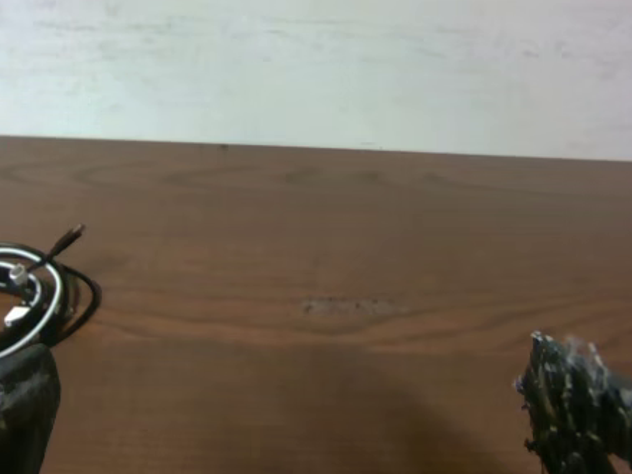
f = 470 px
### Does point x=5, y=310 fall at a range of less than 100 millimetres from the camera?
no

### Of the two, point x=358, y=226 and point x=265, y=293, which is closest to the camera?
point x=265, y=293

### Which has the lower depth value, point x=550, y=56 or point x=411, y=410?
point x=411, y=410

